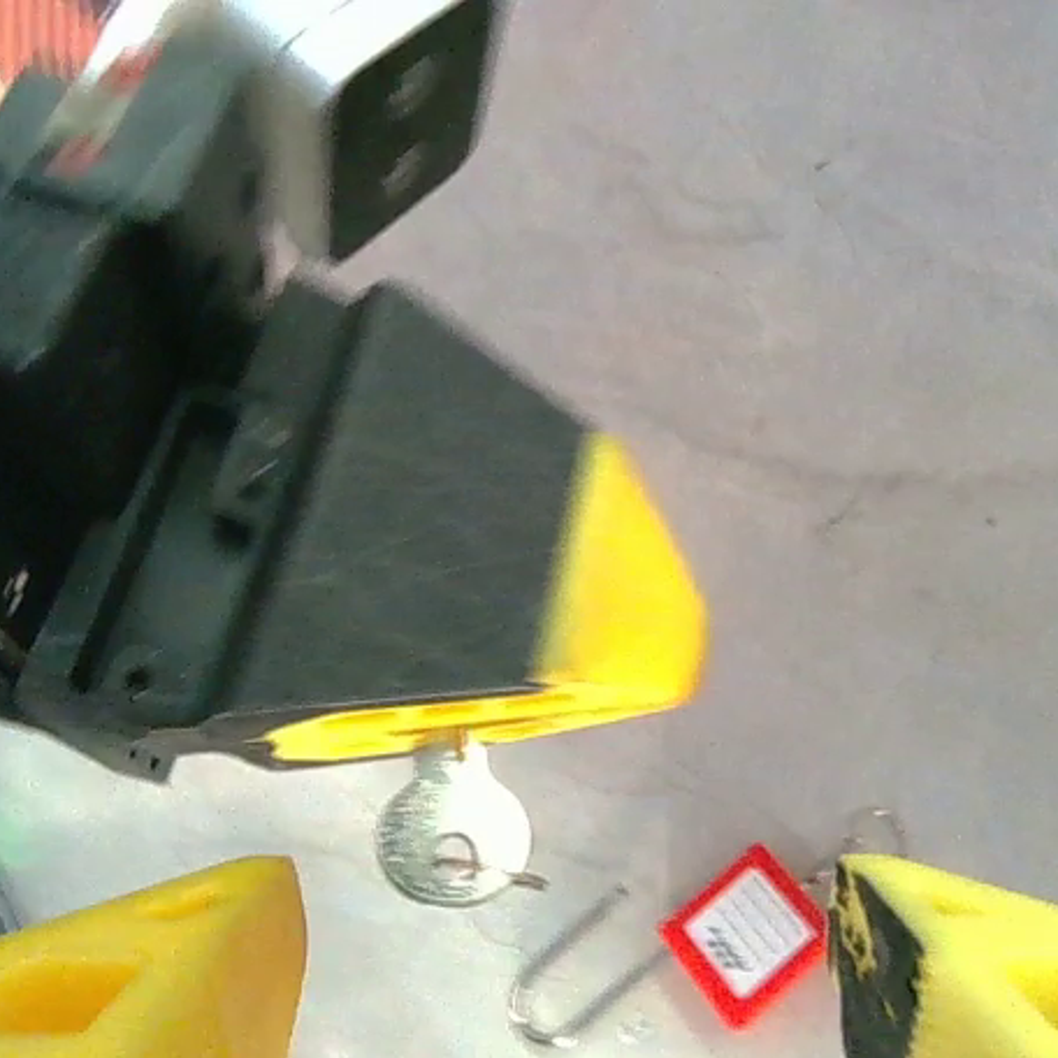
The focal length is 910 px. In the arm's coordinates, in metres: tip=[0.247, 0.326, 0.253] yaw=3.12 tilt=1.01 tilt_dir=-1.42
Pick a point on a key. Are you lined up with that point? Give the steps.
Key: at (455, 829)
Spot straight below the gripper: (767, 1031)
Gap right in the image ≈ -0.020 m
Gap up in the image ≈ 0.014 m
Image right, in the arm's axes = (cos(yaw), sin(yaw)) = (cos(3.12), sin(3.12)) = (-1.000, 0.022)
Image up, in the arm's axes = (-sin(yaw), cos(yaw)) = (-0.022, -1.000)
Move = gap right × image right + gap up × image up = -0.020 × (-1.000, 0.022) + 0.014 × (-0.022, -1.000) = (0.020, -0.014) m
Goal = tip + move = (0.247, 0.326) + (0.020, -0.014) = (0.267, 0.312) m
Length of the move = √(0.020² + (-0.014)²) = 0.024 m
Lined up (within 0.02 m)? 0.024 ≥ 0.02, so no
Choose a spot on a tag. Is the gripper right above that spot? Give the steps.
Tag: at (750, 933)
Spot straight below the gripper: (767, 1031)
Gap right in the image ≈ 0.000 m
Gap up in the image ≈ 0.027 m
Image right, in the arm's axes = (cos(yaw), sin(yaw)) = (cos(3.12), sin(3.12)) = (-1.000, 0.022)
Image up, in the arm's axes = (-sin(yaw), cos(yaw)) = (-0.022, -1.000)
Move = gap right × image right + gap up × image up = 0.000 × (-1.000, 0.022) + 0.027 × (-0.022, -1.000) = (-0.001, -0.027) m
Goal = tip + move = (0.247, 0.326) + (-0.001, -0.027) = (0.246, 0.299) m
Length of the move = √((-0.001)² + (-0.027)²) = 0.027 m
Lined up (within 0.02 m)? 0.027 ≥ 0.02, so no
